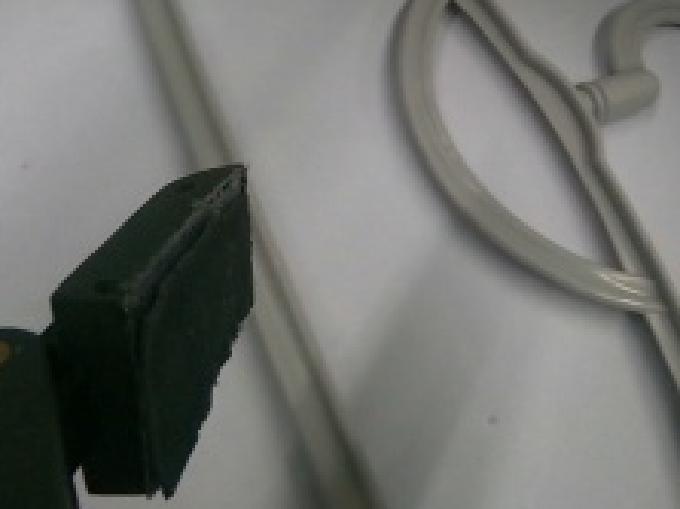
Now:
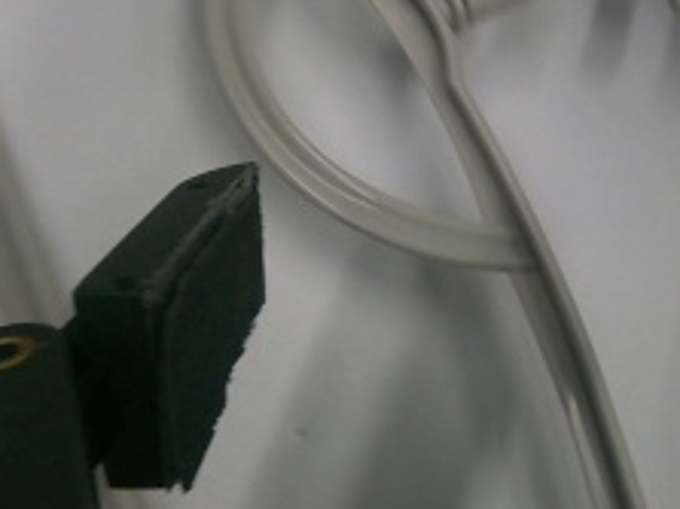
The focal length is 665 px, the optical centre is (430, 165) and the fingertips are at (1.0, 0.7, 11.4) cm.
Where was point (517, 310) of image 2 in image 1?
[656, 347]
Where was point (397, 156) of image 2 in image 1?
[560, 215]
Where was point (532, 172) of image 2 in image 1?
[666, 237]
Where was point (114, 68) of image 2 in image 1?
[329, 115]
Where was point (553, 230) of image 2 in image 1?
out of view
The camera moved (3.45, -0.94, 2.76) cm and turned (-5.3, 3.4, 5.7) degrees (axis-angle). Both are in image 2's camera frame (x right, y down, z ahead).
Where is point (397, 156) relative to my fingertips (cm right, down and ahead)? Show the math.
In image 1: (560, 215)
Lens distortion: small
Without the rotation = (560, 215) rotated by (5.3, -3.4, -5.7) degrees = (521, 142)
Disparity in x = 521 - 397 = 124 px
Pixels from centre = 521 - 430 = 91 px
Depth = (focal length * move right - pixels from centre * move ahead) / disparity = (665 * 3.45 - 91 * 2.76) / 124 = (2294.25 - 251.16) / 124 = 2043.09 / 124 = 16.5 cm
Right of the camera = (x - centre x) * depth / focal length = (397 - 430) * 16.5 / 665 = -0.8 cm
Down from the camera = (y - centre y) * depth / focal length = (156 - 165) * 16.5 / 665 = -0.2 cm
Offset = (right, down, depth) - fingertips = (-0.8, -0.2, 16.5) - (1.0, 0.7, 11.4) = (-1.8, -0.9, 5.1) cm
Would the fingertips close on that exact spot? no
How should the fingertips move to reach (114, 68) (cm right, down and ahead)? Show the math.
In image 1: (329, 115)
Lens distortion: small
Without the rotation = (329, 115) rotated by (5.3, -3.4, -5.7) degrees = (279, 64)
Disparity in x = 279 - 114 = 165 px
Pixels from centre = 279 - 430 = -151 px
Depth = (focal length * move right - pixels from centre * move ahead) / disparity = (665 * 3.45 - (-151) * 2.76) / 165 = (2294.25 - (-416.76)) / 165 = 2711.01 / 165 = 16.4 cm
Right of the camera = (x - centre x) * depth / focal length = (114 - 430) * 16.4 / 665 = -7.8 cm
Down from the camera = (y - centre y) * depth / focal length = (68 - 165) * 16.4 / 665 = -2.4 cm
Offset = (right, down, depth) - fingertips = (-7.8, -2.4, 16.4) - (1.0, 0.7, 11.4) = (-8.8, -3.1, 5.0) cm
Would the fingertips close on that exact spot? no
